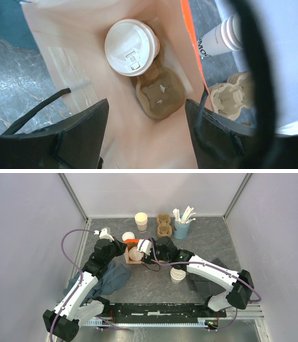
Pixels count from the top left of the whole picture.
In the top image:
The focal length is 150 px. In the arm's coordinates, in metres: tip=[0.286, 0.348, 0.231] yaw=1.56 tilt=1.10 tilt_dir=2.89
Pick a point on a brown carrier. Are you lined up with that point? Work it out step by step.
Brown carrier: at (159, 92)
Going straight down, the gripper lands at: (106, 106)
Offset right in the picture ≈ 0.089 m
Offset up in the picture ≈ 0.026 m
Picture right, in the arm's axes = (cos(yaw), sin(yaw)) = (cos(1.56), sin(1.56)) = (0.011, 1.000)
Picture up, in the arm's axes = (-sin(yaw), cos(yaw)) = (-1.000, 0.011)
Move = offset right × picture right + offset up × picture up = 0.089 × (0.011, 1.000) + 0.026 × (-1.000, 0.011) = (-0.025, 0.089) m
Goal = tip + move = (0.286, 0.348) + (-0.025, 0.089) = (0.261, 0.437) m
Distance to move = √((-0.025)² + 0.089²) = 0.092 m
Lined up (within 0.02 m)? 0.092 ≥ 0.02, so no
